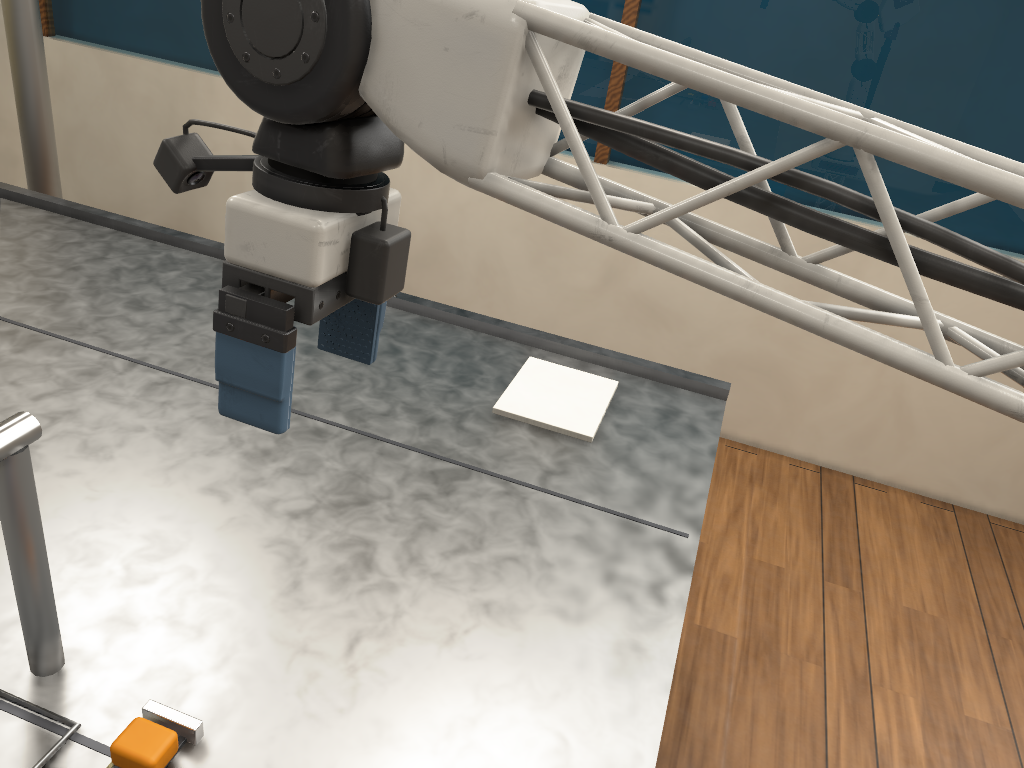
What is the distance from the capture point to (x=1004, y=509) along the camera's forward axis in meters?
3.245

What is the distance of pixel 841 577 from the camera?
2798 mm

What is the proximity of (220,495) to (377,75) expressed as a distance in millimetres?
1173

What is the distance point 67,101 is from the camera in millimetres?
3783

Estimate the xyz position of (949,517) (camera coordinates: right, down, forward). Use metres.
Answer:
(1.706, 0.521, 3.216)

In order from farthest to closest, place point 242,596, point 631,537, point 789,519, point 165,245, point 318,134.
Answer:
point 789,519, point 165,245, point 631,537, point 242,596, point 318,134

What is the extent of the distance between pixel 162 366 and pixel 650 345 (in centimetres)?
213.6

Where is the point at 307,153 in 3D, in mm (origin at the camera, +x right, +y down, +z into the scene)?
(-97, -110, 392)

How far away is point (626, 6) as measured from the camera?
2.905 metres

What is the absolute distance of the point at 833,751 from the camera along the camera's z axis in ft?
7.111

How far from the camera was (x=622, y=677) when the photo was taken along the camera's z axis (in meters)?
1.180

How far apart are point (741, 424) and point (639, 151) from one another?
10.584 ft

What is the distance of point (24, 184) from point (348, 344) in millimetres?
4164

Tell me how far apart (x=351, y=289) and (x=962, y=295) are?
10.009ft

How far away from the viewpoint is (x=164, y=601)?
117.7 centimetres

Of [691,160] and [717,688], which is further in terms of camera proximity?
[717,688]

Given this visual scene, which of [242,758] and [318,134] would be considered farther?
[242,758]

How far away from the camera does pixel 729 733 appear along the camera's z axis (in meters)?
2.168

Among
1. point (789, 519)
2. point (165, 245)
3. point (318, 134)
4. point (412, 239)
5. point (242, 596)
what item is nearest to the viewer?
point (318, 134)

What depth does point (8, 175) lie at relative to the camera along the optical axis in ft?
12.553

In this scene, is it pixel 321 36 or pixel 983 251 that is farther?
pixel 321 36

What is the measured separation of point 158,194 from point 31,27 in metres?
1.392

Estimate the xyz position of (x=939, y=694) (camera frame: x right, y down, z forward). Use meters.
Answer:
(1.244, 0.903, 2.399)
